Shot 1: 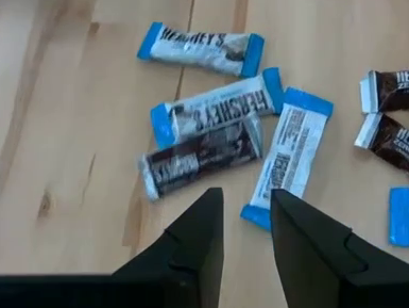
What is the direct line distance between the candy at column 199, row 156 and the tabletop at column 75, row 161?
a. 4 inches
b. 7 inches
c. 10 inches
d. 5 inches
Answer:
a
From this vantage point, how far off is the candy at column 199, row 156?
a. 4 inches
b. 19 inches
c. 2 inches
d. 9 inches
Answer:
d
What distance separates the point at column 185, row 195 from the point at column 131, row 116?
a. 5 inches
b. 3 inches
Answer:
b
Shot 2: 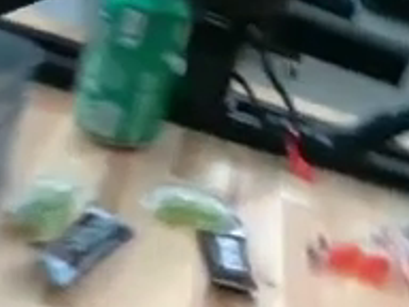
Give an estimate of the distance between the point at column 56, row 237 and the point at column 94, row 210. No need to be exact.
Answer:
2 inches
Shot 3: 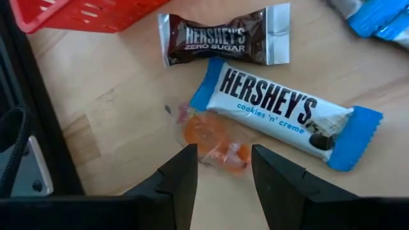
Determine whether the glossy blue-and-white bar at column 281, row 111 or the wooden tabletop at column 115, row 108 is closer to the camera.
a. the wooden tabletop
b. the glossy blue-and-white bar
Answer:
b
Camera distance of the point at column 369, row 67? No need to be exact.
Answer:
4 inches
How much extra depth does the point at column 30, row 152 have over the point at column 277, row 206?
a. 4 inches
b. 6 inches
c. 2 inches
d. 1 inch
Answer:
a
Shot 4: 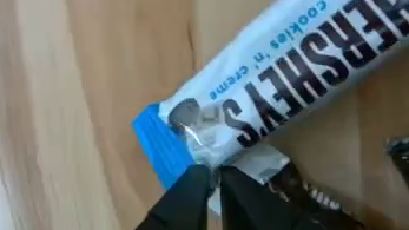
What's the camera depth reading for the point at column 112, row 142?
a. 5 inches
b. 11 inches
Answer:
a
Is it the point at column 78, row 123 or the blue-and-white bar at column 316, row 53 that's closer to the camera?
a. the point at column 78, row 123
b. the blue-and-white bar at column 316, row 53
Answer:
b
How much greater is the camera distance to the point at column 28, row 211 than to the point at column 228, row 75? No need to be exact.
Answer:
2 inches
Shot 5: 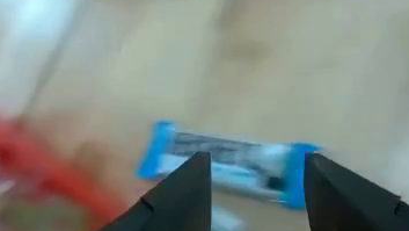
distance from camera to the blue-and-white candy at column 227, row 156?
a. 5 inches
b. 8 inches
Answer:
b
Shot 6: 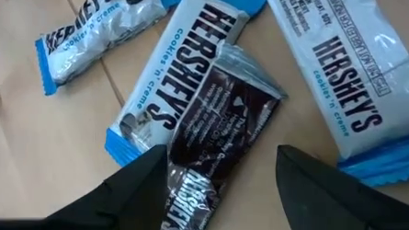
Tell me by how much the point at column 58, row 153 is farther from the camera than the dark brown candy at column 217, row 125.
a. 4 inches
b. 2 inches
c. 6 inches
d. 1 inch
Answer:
b
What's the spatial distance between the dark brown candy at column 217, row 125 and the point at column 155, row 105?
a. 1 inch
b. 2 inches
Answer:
a
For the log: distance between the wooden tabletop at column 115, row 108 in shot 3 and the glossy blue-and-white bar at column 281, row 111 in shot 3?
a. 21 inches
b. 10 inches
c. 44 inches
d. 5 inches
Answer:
d
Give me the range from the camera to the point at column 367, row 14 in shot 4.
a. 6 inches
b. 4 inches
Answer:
b
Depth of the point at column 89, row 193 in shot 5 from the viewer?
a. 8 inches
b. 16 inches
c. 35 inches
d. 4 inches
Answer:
a
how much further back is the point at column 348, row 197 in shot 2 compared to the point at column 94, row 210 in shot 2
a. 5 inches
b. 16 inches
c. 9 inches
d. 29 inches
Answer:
a
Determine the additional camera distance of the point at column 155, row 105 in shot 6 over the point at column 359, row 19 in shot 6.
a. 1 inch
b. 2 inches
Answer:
a
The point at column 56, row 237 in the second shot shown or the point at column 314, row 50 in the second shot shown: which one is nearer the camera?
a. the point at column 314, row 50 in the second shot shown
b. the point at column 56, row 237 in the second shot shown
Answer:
b
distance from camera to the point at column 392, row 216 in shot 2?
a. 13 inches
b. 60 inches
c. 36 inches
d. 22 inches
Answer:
d
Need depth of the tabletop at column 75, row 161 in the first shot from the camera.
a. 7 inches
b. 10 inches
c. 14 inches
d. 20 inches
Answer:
b
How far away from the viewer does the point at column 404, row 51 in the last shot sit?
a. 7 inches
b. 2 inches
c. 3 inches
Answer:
c
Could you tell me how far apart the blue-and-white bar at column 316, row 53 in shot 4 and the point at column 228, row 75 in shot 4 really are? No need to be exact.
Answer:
1 inch
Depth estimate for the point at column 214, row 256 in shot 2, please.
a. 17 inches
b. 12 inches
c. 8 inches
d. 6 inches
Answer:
a
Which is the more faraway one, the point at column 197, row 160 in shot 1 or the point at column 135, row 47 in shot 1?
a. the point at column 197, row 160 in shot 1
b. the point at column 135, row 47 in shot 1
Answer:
b
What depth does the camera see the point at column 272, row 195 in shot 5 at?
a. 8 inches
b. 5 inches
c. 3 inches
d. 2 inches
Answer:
a
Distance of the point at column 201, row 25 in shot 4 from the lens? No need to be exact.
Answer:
5 inches
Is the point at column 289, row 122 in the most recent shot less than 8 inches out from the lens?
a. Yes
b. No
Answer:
a
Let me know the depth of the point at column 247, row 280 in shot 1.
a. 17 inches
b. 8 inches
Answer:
b
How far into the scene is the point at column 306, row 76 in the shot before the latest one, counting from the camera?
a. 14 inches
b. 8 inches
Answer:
b
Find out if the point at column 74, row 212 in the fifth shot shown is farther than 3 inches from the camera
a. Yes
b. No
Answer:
a
